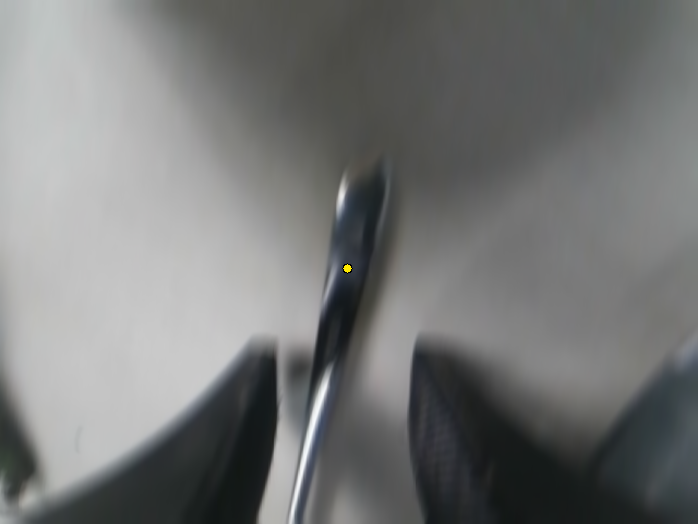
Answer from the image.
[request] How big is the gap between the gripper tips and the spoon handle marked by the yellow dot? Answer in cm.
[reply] 2.7 cm.
